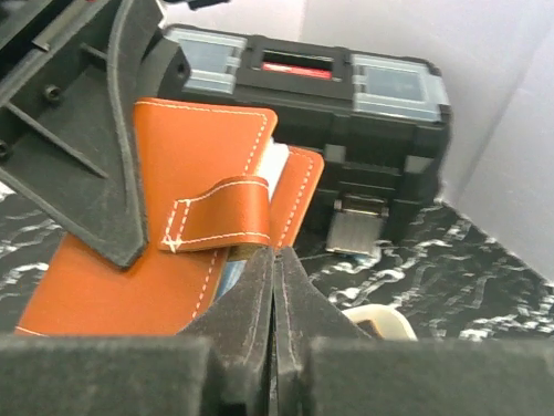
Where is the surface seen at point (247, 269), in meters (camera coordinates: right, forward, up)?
(-0.008, 0.121, -0.015)

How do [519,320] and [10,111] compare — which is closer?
[10,111]

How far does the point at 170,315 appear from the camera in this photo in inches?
5.95

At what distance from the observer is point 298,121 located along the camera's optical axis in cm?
56.8

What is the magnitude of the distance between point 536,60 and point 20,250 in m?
0.699

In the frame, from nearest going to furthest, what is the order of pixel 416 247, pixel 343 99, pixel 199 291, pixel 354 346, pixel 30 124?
pixel 354 346 → pixel 199 291 → pixel 30 124 → pixel 343 99 → pixel 416 247

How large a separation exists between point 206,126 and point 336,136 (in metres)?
0.411

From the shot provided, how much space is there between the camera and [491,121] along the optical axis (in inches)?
25.90

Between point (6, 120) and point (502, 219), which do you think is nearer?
point (6, 120)

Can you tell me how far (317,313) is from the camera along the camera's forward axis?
9.2 cm

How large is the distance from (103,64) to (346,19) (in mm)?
675

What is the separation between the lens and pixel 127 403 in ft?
0.103

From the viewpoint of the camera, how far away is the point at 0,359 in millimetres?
33

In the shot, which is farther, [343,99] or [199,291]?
[343,99]

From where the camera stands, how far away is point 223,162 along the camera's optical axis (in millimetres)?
171

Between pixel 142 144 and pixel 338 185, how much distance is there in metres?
0.444

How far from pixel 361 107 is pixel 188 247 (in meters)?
0.456

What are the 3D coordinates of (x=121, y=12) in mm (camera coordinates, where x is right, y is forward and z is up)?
(-63, 191, 79)

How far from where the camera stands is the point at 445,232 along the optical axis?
2.405 ft

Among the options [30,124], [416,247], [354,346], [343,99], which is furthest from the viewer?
[416,247]

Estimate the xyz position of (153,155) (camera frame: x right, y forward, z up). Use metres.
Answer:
(-0.047, 0.181, 0.020)

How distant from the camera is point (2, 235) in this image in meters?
0.644

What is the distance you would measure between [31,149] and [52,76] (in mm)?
30
